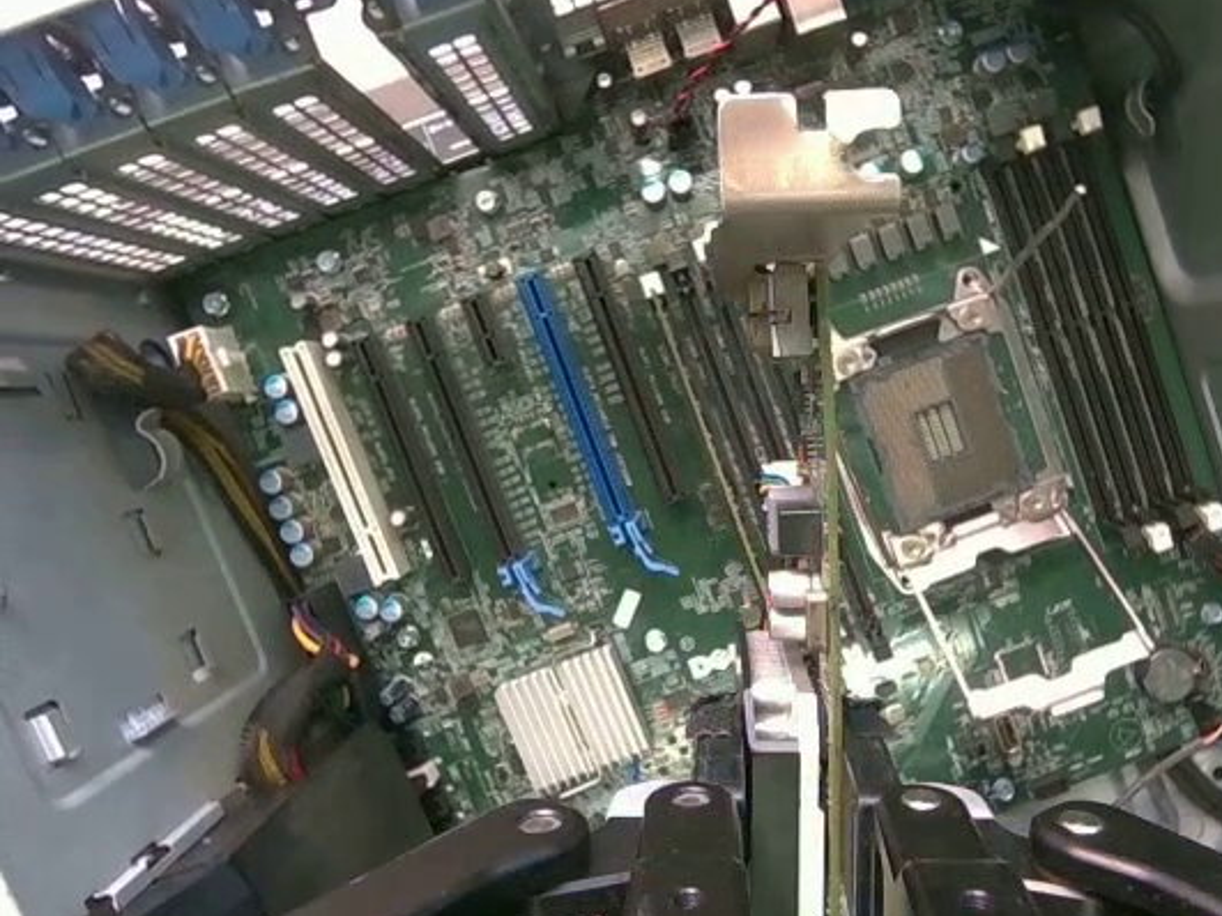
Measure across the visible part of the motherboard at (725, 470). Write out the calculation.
True size: about 30.5 cm
Edges: (357, 624), (1154, 292)
Size in pixels = sqrt((1154 - 357)^2 + (624 - 292)^2) = 863 px
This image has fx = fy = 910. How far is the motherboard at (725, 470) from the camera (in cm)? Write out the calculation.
Distance from the camera = focal length * true size / size in pixels = 910 * 30.5 / 863 = 32.2 cm
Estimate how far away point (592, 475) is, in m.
0.314
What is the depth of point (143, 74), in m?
0.192
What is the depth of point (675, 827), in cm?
10.0
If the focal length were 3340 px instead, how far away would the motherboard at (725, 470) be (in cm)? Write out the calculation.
Distance from the camera = focal length * true size / size in pixels = 3340 * 30.5 / 863 = 118.0 cm
